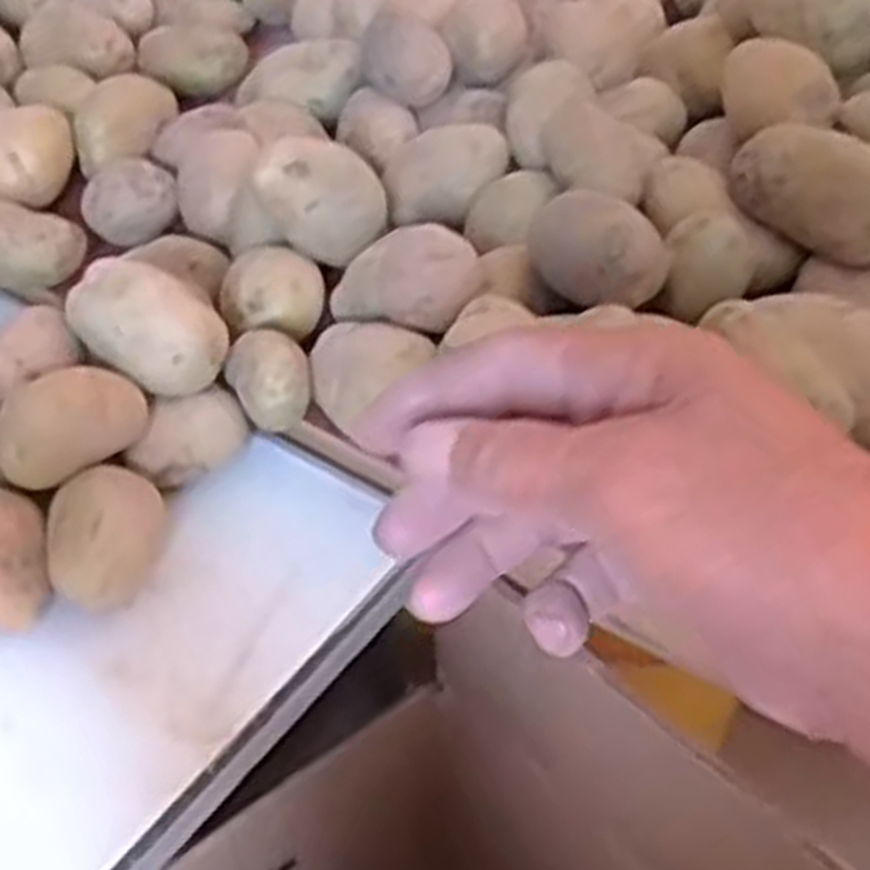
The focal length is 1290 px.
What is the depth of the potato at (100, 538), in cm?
57.1
